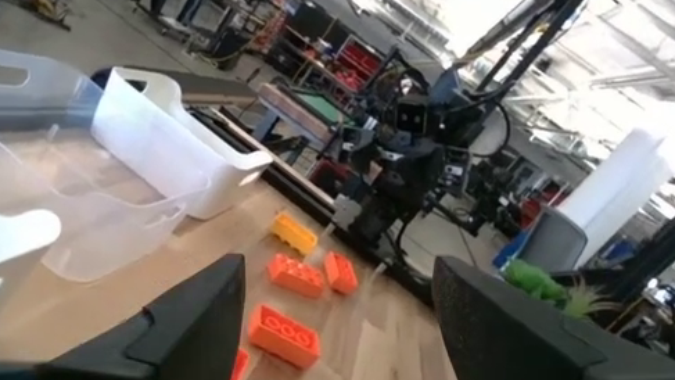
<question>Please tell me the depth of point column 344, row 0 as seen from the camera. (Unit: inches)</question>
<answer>181.3 inches</answer>
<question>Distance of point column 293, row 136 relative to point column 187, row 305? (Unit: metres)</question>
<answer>2.118 metres</answer>
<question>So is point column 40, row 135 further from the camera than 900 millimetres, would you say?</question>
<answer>nope</answer>
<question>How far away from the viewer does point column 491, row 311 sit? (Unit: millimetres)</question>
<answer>82 millimetres</answer>
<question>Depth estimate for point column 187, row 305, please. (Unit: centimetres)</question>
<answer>7.5 centimetres</answer>
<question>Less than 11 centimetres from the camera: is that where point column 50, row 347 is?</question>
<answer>nope</answer>
